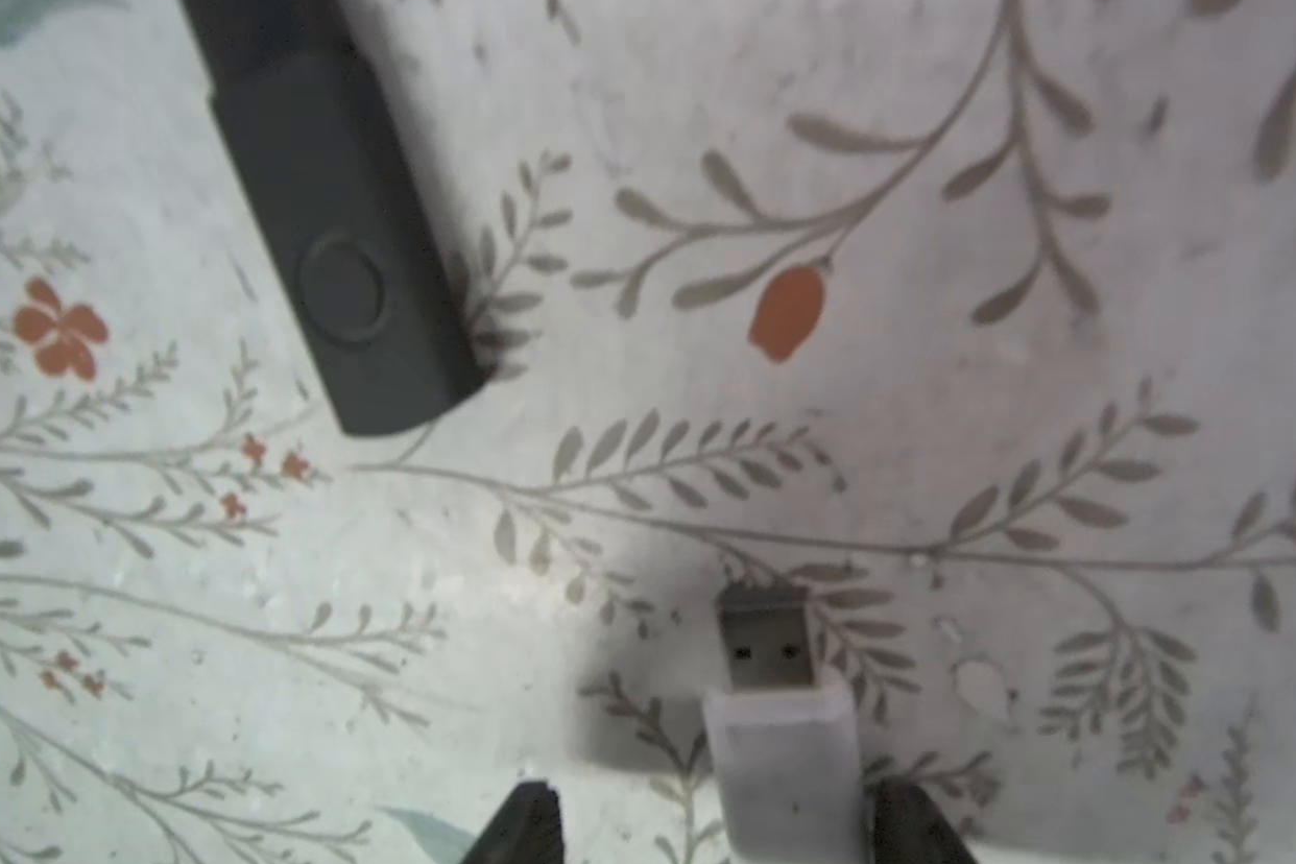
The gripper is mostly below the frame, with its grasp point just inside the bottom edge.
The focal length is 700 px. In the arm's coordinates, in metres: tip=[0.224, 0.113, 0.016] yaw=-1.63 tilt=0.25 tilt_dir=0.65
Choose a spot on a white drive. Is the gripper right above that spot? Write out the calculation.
White drive: pixel (790, 813)
Going straight down, the gripper lands at: (728, 793)
Offset right in the image ≈ 0.009 m
Offset up in the image ≈ -0.002 m
Image right, in the arm's axes = (cos(yaw), sin(yaw)) = (cos(-1.63), sin(-1.63)) = (-0.059, -0.998)
Image up, in the arm's axes = (-sin(yaw), cos(yaw)) = (0.998, -0.059)
Move = offset right × image right + offset up × image up = 0.009 × (-0.059, -0.998) + (-0.002) × (0.998, -0.059) = (-0.003, -0.009) m
New position = tip + move = (0.224, 0.113) + (-0.003, -0.009) = (0.221, 0.104) m
Distance to move = √((-0.003)² + (-0.009)²) = 0.009 m
Lined up (within 0.02 m)? 0.009 < 0.02, so yes
